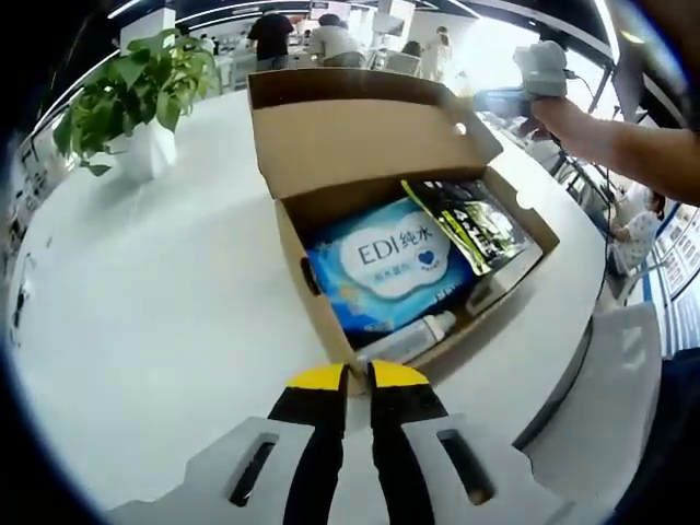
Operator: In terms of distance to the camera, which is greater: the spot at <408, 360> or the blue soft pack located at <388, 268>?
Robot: Looks like the blue soft pack located at <388, 268>.
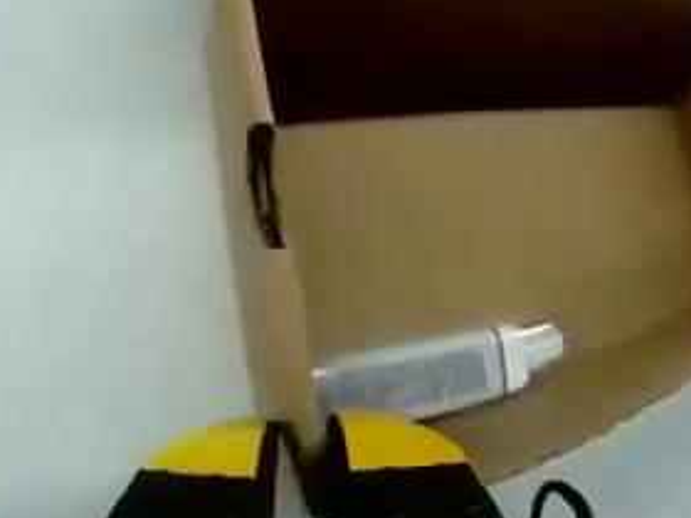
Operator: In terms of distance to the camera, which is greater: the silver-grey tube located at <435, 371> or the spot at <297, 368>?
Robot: Looks like the silver-grey tube located at <435, 371>.
